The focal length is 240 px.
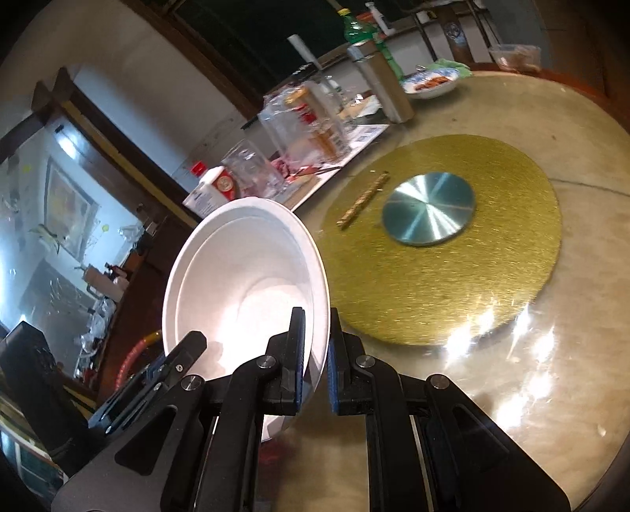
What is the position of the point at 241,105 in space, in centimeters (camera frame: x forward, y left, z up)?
(129.9, 45.7, 98.2)

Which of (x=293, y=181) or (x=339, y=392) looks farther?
(x=293, y=181)

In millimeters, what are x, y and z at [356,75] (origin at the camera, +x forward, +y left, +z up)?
(1167, -276, 1118)

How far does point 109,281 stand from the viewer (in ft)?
3.061

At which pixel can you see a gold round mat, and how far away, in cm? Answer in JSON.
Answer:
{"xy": [452, 276], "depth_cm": 19.7}

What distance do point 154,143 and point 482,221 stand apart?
6.685 ft

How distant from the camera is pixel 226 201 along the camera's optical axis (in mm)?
422

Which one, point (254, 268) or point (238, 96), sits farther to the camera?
point (238, 96)

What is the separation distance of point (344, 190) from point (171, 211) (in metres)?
1.477

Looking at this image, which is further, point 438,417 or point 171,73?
point 171,73

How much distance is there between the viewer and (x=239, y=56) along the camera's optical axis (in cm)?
113.4

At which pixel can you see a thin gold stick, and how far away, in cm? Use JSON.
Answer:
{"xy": [362, 201], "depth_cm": 33.1}

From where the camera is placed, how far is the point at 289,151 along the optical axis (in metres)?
0.476

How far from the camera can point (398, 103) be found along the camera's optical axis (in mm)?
385

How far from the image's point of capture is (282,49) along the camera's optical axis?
110.3 centimetres

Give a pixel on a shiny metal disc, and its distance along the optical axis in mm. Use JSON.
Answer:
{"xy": [430, 208], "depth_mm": 251}

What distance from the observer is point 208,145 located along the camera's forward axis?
1.518 meters

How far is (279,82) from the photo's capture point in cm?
129.2

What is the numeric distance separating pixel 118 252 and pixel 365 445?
4.972 ft

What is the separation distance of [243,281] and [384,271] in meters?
0.144
